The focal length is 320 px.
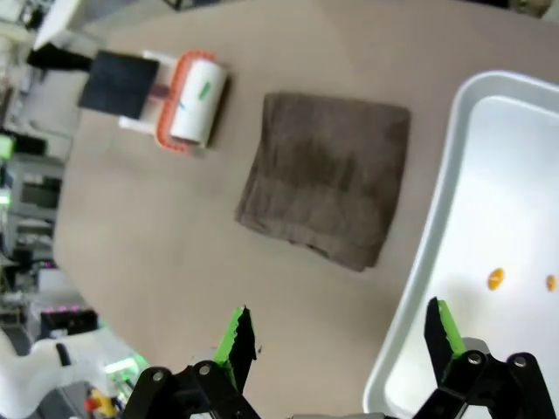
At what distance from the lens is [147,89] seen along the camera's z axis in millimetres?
328

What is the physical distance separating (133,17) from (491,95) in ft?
8.865

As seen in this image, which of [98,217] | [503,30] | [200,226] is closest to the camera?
[503,30]

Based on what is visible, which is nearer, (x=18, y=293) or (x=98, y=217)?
(x=98, y=217)

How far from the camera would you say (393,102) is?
28.6 cm

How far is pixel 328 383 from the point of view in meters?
0.296

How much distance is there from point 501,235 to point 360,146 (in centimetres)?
15.7

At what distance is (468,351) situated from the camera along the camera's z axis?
81mm

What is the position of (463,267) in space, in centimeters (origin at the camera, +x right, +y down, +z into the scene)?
(16.4, 4.2, 24.3)

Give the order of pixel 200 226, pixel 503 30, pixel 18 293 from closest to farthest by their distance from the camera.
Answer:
1. pixel 503 30
2. pixel 200 226
3. pixel 18 293

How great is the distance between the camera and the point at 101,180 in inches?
21.41

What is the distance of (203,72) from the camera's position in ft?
1.165

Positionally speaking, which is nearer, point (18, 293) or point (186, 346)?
point (186, 346)

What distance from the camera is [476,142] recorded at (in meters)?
0.243

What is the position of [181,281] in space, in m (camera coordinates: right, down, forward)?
(-0.125, 0.084, 0.409)

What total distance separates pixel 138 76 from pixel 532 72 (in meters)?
0.424

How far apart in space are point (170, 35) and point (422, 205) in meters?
0.496

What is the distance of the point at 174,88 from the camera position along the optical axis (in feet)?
1.144

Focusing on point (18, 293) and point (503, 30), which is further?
point (18, 293)

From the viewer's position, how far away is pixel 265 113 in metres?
0.340

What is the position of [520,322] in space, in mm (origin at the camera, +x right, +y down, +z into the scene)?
(215, 91, 209)

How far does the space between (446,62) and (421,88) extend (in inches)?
1.64

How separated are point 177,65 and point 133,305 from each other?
0.362 metres
